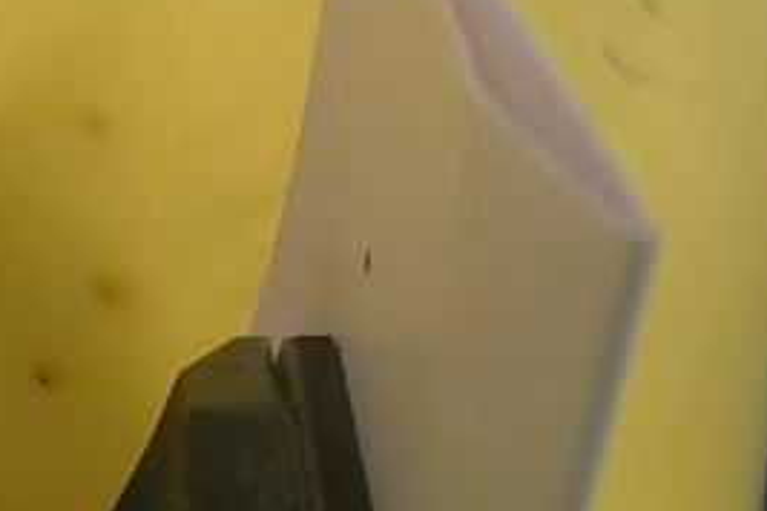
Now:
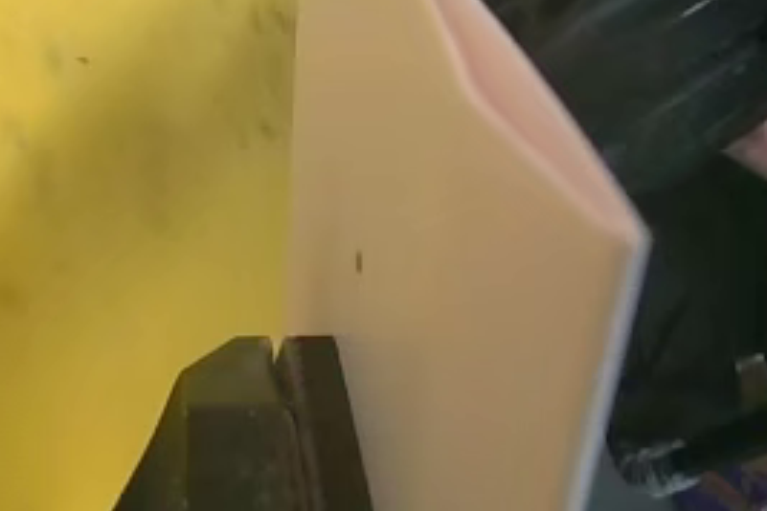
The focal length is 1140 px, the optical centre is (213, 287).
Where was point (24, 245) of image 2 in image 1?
out of view
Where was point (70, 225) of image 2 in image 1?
out of view
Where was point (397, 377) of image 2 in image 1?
on the gripper
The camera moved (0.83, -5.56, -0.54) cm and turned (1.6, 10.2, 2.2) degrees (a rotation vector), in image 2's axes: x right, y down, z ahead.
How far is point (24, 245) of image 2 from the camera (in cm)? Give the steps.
In image 1: out of view, so can't triangulate
Estimated depth ≈ 20.0 cm
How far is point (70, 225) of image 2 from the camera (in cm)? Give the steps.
In image 1: out of view, so can't triangulate
Estimated depth ≈ 21.0 cm
